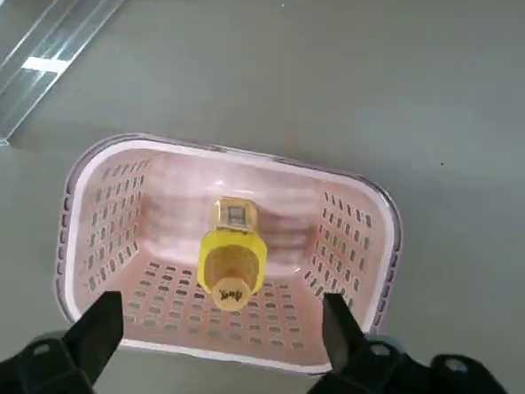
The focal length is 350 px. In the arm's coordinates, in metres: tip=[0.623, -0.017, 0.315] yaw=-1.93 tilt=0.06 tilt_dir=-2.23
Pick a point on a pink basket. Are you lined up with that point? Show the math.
Pink basket: at (166, 322)
Going straight down, the gripper lands at: (227, 190)
Gap right in the image ≈ -0.065 m
Gap up in the image ≈ -0.118 m
Image right, in the arm's axes = (cos(yaw), sin(yaw)) = (cos(-1.93), sin(-1.93)) = (-0.352, -0.936)
Image up, in the arm's axes = (-sin(yaw), cos(yaw)) = (0.936, -0.352)
Move = gap right × image right + gap up × image up = -0.065 × (-0.352, -0.936) + (-0.118) × (0.936, -0.352) = (-0.088, 0.102) m
Goal = tip + move = (0.623, -0.017) + (-0.088, 0.102) = (0.535, 0.085) m
Length of the move = √((-0.088)² + 0.102²) = 0.135 m
Lined up (within 0.02 m)? 0.135 ≥ 0.02, so no
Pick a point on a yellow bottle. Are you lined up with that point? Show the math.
Yellow bottle: at (233, 256)
Going straight down, the gripper lands at: (227, 190)
Gap right in the image ≈ 0.006 m
Gap up in the image ≈ -0.027 m
Image right, in the arm's axes = (cos(yaw), sin(yaw)) = (cos(-1.93), sin(-1.93)) = (-0.352, -0.936)
Image up, in the arm's axes = (-sin(yaw), cos(yaw)) = (0.936, -0.352)
Move = gap right × image right + gap up × image up = 0.006 × (-0.352, -0.936) + (-0.027) × (0.936, -0.352) = (-0.027, 0.004) m
Goal = tip + move = (0.623, -0.017) + (-0.027, 0.004) = (0.596, -0.013) m
Length of the move = √((-0.027)² + 0.004²) = 0.027 m
Lined up (within 0.02 m)? 0.027 ≥ 0.02, so no
